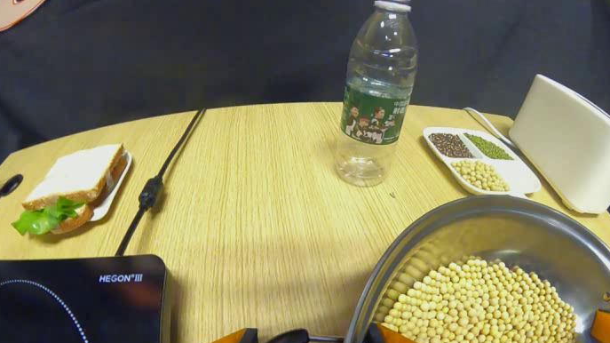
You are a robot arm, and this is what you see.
(1) How far is the spot at column 62, row 187 located from the spot at column 506, row 281 in cm?
Solution: I'd say 43.6 centimetres.
(2) Depth of the spot at column 319, row 317 from the viewer in cm?
Solution: 17.2 centimetres, roughly.
(3) Please estimate how far the spot at column 249, row 14 lies from the spot at column 172, row 152. In cm, please.
Solution: Somewhere around 27.6 centimetres.
(4) What's the distance to the spot at column 249, row 14 from the camera position in cm?
Solution: Maybe 38.4 centimetres.
(5) camera-to-spot at column 62, row 187 minus camera-to-spot at column 506, row 281 in cm?
Solution: The spot at column 62, row 187 sits 4.9 centimetres further back.
(6) The spot at column 172, row 152 is how far from the camera in cm?
Solution: The depth is 31.6 centimetres.
